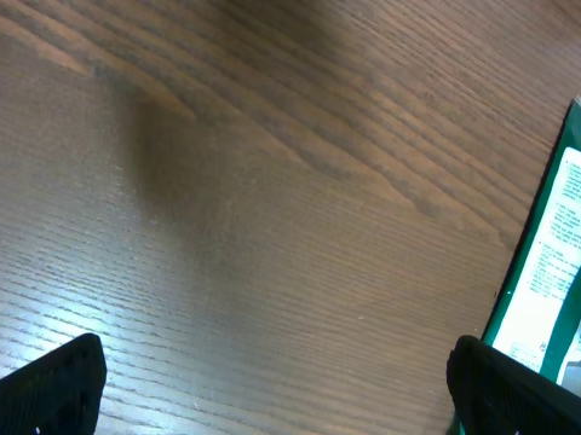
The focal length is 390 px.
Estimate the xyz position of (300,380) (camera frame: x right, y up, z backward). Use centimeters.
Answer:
(0.7, -10.8, -26.0)

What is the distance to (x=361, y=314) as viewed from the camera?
0.272 m

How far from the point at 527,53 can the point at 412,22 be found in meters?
0.106

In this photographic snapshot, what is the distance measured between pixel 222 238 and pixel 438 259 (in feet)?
0.525

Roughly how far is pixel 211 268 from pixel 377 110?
15.1 cm

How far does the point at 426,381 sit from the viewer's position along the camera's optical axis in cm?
29.4

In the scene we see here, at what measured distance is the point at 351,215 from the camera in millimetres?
266

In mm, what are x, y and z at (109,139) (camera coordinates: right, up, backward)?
(-100, 43, -213)

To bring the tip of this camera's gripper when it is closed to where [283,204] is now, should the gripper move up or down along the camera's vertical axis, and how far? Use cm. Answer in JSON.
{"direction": "up", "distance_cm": 4.2}

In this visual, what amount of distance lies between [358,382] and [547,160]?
231 millimetres

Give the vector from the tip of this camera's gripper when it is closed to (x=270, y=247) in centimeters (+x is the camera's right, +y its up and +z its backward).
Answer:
(-0.8, 1.5, -15.3)

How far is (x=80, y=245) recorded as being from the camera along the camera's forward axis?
0.692 feet

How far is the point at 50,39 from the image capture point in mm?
200

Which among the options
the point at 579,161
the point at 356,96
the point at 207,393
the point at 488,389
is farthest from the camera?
the point at 579,161

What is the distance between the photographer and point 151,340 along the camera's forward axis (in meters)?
0.226

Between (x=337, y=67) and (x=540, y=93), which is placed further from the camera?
(x=540, y=93)

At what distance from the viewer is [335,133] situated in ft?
0.848

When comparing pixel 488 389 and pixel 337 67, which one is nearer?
pixel 488 389

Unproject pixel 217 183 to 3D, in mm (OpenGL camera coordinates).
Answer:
(-44, 21, -234)

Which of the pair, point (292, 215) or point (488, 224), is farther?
point (488, 224)

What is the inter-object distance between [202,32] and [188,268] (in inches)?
5.49

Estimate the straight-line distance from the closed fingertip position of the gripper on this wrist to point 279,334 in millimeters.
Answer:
163

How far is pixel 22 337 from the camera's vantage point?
0.204m

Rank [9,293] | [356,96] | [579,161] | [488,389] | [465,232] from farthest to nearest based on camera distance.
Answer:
[579,161], [465,232], [356,96], [9,293], [488,389]

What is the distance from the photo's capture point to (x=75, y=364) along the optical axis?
0.082 meters

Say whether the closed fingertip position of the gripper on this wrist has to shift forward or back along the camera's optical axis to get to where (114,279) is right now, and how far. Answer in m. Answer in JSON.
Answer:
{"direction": "forward", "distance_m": 0.123}
